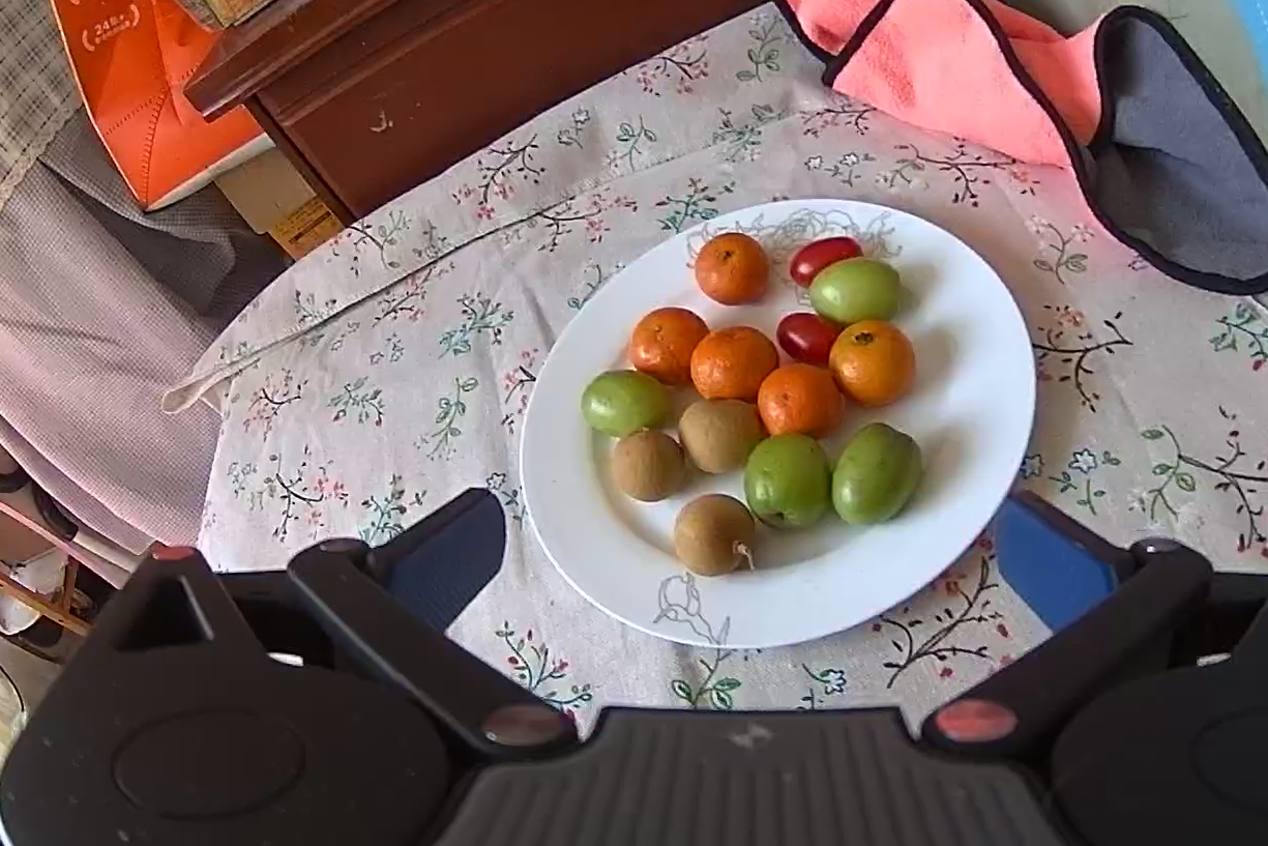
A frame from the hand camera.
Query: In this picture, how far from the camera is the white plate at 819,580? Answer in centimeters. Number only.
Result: 24.9
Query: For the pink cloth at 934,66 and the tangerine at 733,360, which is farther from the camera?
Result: pink cloth
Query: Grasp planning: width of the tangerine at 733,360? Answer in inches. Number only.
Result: 1.3
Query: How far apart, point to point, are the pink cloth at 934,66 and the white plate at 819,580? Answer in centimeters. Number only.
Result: 28.0
